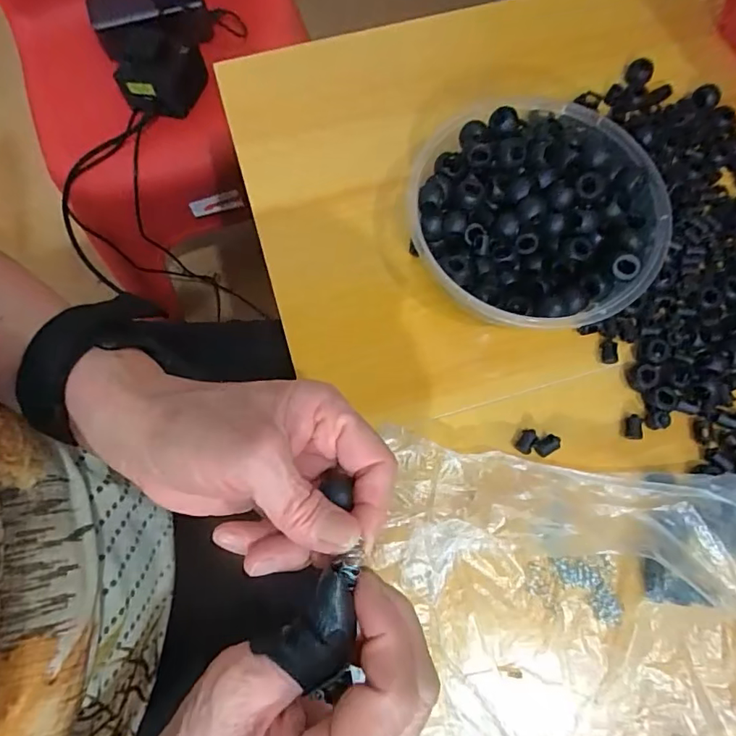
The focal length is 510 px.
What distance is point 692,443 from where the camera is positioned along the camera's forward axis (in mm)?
305

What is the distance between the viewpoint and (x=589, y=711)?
10.54 inches

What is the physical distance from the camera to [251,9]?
695mm

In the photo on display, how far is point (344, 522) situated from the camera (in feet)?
0.647

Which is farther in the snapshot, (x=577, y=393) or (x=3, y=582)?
(x=577, y=393)

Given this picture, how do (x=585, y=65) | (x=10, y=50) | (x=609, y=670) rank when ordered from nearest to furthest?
(x=609, y=670) → (x=585, y=65) → (x=10, y=50)

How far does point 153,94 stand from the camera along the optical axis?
570 mm

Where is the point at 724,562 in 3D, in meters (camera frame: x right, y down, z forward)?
(0.181, 0.099, 0.261)

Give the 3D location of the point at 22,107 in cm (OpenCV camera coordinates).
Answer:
(-78.8, -59.3, 116.7)

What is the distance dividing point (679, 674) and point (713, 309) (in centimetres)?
21.2

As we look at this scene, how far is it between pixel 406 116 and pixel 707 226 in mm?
217

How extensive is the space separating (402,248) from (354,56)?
15.8 centimetres

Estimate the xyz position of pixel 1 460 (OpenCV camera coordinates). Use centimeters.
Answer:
(-16.8, 4.2, 23.5)

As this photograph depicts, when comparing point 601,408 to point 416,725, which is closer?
point 416,725

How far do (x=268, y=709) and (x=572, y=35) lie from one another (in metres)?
0.448

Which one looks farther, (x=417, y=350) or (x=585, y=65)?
(x=585, y=65)

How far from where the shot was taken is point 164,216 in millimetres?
629

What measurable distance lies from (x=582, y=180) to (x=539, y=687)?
0.905 feet

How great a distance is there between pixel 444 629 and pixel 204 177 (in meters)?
0.529

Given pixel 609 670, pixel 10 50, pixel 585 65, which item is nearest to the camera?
pixel 609 670

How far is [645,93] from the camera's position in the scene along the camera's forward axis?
0.367 metres

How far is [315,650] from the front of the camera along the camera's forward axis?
182 millimetres

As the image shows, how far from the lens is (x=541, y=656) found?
0.898 ft
